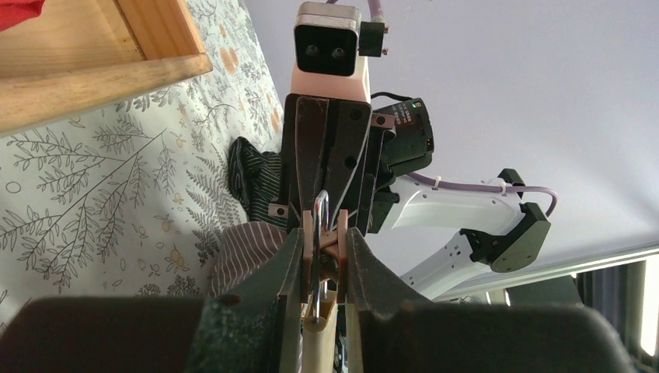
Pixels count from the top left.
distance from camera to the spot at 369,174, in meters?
Depth: 0.247 meters.
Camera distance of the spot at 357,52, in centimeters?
I'd say 22.9 centimeters.
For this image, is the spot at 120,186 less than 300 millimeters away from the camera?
Yes.
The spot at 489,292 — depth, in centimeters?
Somewhere near 94.5 centimeters.
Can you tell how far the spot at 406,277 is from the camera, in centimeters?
I'd estimate 59.5 centimeters.
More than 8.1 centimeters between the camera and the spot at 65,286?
Yes.
